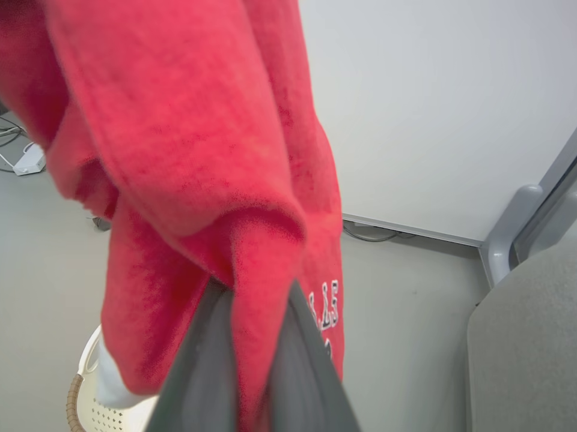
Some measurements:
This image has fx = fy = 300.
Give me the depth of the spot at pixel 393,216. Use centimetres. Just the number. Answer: 70.7
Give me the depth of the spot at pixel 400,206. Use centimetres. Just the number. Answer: 68.1
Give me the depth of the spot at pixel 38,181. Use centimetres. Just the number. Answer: 91.4
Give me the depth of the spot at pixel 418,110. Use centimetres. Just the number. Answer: 53.8
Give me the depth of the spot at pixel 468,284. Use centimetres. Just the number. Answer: 70.2
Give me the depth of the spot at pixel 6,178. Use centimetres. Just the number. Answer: 92.0
